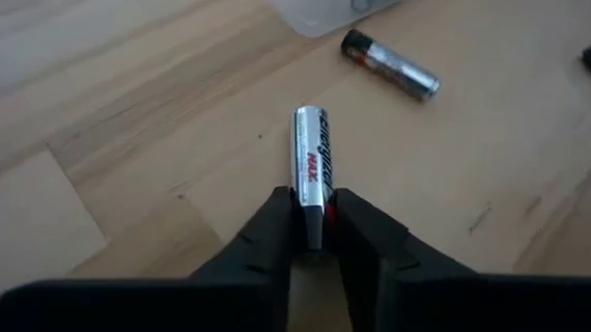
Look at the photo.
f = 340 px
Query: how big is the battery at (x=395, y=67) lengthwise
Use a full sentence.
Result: Tip to tip, the battery at (x=395, y=67) measures about 3.6 centimetres.
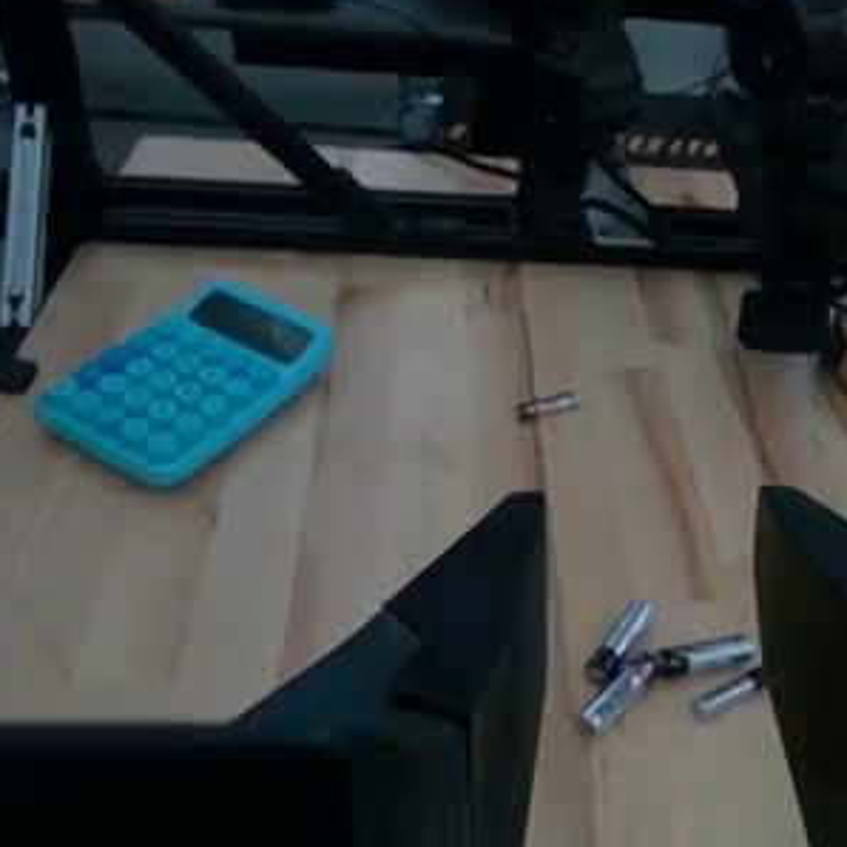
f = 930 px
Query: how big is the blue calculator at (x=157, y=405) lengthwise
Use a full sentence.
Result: Tip to tip, the blue calculator at (x=157, y=405) measures about 15.7 centimetres.
